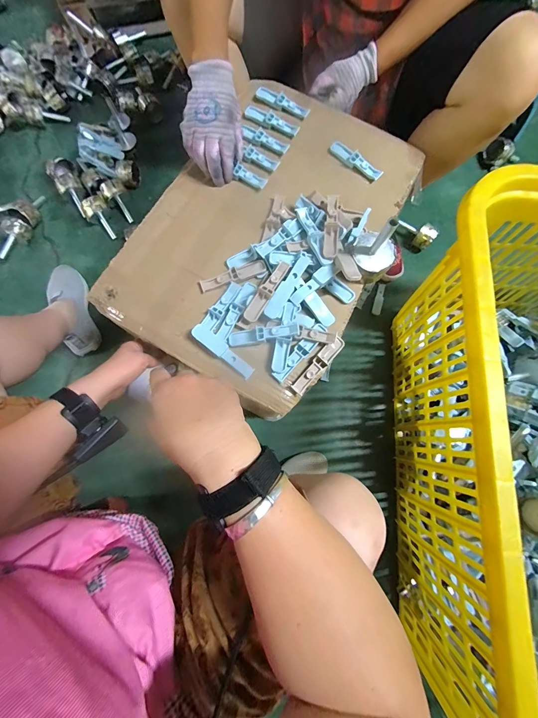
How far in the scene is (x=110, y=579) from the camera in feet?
0.96

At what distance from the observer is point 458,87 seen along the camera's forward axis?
503mm

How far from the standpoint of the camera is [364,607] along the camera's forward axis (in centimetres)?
20.4

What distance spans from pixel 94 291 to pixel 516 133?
1261 mm

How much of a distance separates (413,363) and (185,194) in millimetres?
515

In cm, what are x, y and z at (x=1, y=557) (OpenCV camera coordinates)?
(-27.2, 20.1, 31.0)

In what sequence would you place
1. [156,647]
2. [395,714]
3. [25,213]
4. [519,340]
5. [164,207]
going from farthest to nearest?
[25,213] → [519,340] → [164,207] → [156,647] → [395,714]

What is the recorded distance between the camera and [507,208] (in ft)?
1.48

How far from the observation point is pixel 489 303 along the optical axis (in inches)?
14.24

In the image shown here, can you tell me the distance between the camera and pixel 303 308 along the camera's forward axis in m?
0.45

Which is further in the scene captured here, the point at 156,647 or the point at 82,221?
the point at 82,221

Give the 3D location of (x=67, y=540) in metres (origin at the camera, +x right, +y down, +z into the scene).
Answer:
(-0.212, 0.192, 0.322)

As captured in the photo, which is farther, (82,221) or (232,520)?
(82,221)

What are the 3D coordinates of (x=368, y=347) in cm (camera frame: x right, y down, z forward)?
(25.3, -3.0, 77.8)

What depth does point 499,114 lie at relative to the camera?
0.48 m

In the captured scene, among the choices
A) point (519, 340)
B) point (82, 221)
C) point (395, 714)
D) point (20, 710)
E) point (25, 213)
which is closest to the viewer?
point (20, 710)

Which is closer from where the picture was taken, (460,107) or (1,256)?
(460,107)

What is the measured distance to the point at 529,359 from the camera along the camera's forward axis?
2.064 ft

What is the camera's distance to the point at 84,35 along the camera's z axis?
0.90 m

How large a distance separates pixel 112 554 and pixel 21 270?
2.696ft

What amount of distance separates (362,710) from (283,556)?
0.296 ft

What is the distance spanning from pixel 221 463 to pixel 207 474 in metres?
0.01

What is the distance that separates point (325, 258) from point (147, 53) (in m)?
1.03
